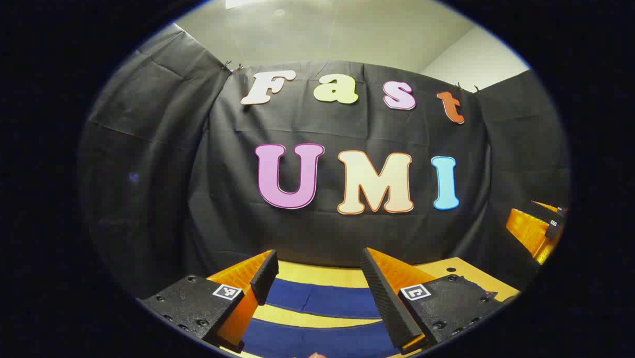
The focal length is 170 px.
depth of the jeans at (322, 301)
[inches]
16.1 in or so.
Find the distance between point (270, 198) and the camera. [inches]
Its depth is about 26.3 in.
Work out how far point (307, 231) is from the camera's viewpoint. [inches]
26.0 in.
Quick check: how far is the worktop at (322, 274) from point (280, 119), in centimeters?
It comes to 80.6 cm.
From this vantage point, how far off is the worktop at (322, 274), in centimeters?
About 62.2 cm from the camera.
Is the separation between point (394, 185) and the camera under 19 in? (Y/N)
N
